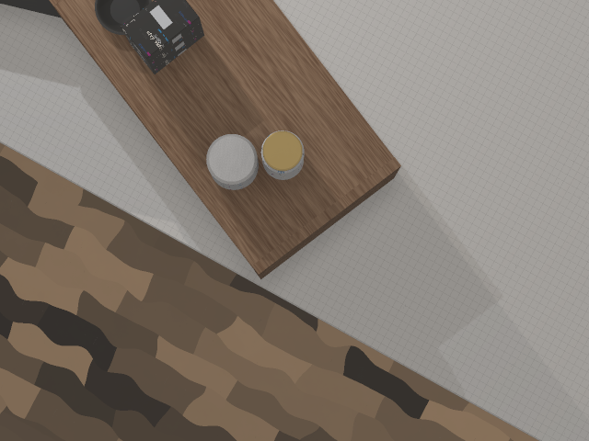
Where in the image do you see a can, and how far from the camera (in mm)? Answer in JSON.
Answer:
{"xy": [232, 162], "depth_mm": 2969}

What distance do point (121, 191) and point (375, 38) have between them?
48.0 cm

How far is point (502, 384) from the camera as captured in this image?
3.286 m

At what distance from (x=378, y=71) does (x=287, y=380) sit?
103.3 cm

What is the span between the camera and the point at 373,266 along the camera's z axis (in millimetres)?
3298

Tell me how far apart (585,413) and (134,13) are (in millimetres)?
963

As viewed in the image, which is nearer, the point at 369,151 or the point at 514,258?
the point at 369,151

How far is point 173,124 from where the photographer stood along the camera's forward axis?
3.083 metres

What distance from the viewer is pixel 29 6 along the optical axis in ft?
10.763

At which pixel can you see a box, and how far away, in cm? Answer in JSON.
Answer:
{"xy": [163, 31], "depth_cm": 291.9}

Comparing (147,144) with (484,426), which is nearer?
(147,144)

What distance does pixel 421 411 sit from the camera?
4163 mm

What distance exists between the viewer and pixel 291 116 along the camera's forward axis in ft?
10.118

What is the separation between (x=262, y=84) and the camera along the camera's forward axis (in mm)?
3087

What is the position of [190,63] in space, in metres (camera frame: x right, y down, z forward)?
(-0.157, -0.237, 3.089)

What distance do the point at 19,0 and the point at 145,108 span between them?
31.4cm

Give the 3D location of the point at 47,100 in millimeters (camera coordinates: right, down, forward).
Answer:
(-400, -194, 3315)

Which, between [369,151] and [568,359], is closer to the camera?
[369,151]

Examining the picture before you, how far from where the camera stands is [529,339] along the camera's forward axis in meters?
3.291
